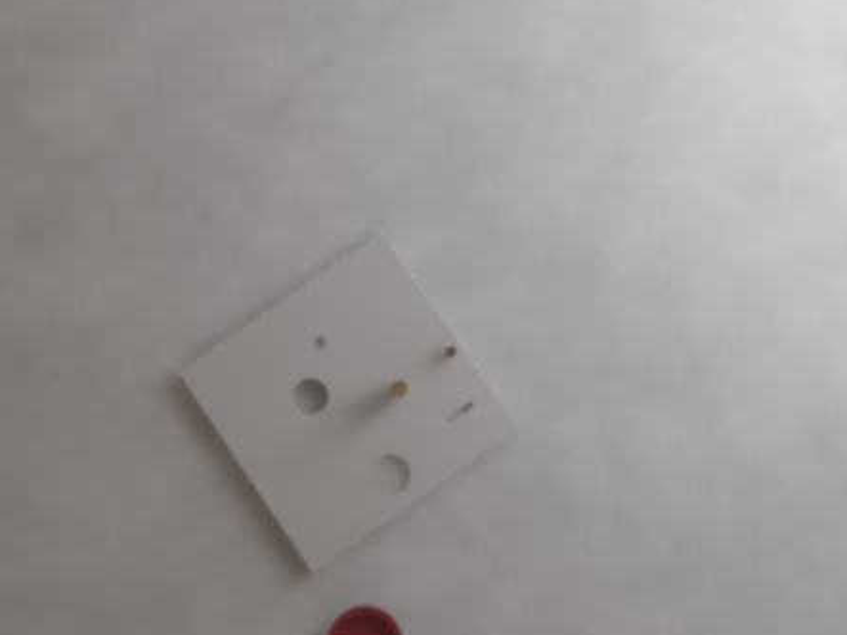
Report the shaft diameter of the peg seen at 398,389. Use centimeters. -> 1.2
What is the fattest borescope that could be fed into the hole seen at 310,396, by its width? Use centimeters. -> 2.5
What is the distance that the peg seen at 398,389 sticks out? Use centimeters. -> 2.9
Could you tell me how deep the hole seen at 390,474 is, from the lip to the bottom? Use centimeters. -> 0.4
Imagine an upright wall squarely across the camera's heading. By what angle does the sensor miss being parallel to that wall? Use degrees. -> 83
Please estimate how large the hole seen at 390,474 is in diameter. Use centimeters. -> 2.7
